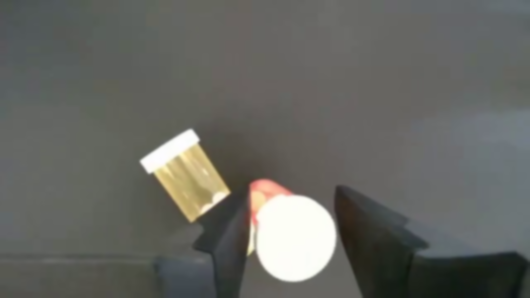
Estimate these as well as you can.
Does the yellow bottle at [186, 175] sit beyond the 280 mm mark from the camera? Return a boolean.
False

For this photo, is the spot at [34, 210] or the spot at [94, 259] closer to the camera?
The spot at [94, 259]

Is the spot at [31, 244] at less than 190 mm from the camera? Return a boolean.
True

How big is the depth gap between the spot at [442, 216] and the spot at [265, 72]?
Approximately 29 mm

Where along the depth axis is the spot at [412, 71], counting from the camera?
Approximately 157 mm

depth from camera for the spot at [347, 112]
Approximately 150 mm

